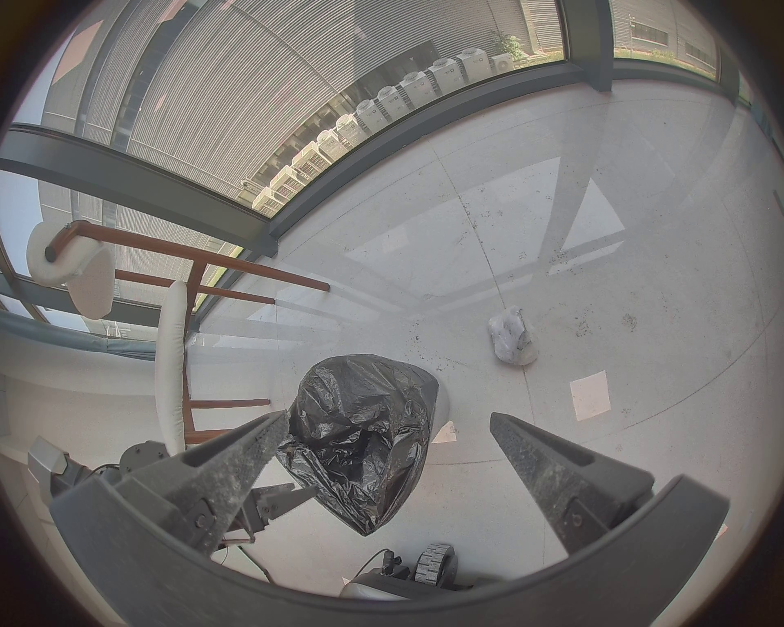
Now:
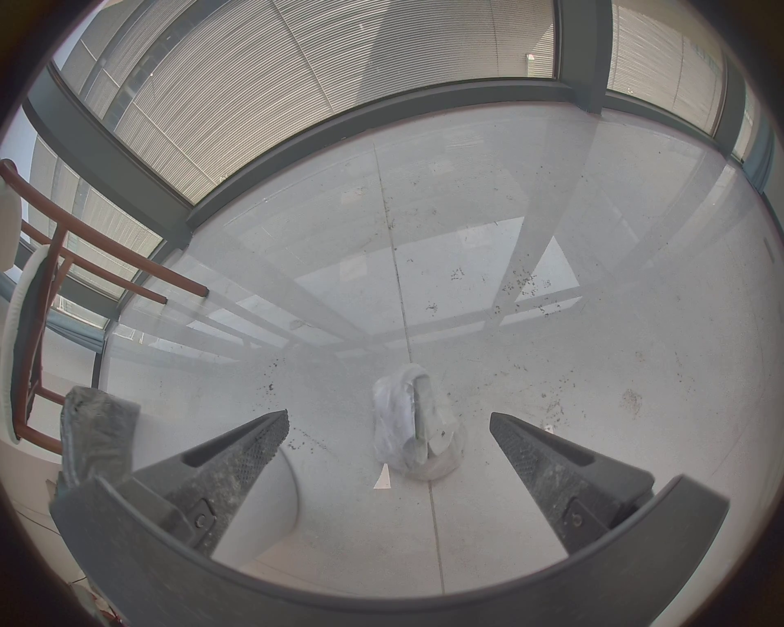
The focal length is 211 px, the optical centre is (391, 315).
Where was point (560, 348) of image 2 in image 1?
[583, 291]
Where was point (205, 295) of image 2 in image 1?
[326, 289]
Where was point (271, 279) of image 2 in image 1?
[392, 269]
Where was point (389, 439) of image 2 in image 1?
[506, 343]
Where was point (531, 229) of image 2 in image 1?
[562, 219]
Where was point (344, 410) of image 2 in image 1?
[471, 340]
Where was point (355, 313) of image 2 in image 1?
[465, 284]
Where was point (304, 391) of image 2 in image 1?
[442, 335]
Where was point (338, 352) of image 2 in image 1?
[460, 308]
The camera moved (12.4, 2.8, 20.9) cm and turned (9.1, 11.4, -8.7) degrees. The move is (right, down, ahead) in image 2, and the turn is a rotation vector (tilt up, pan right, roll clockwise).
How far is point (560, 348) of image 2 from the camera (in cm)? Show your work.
Same point in image 1: (583, 291)
Lens distortion: too large to triangulate
Depth ≈ 19.4 cm
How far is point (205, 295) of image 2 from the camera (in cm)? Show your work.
Same point in image 1: (326, 289)
Lens distortion: too large to triangulate
Depth ≈ 41.6 cm
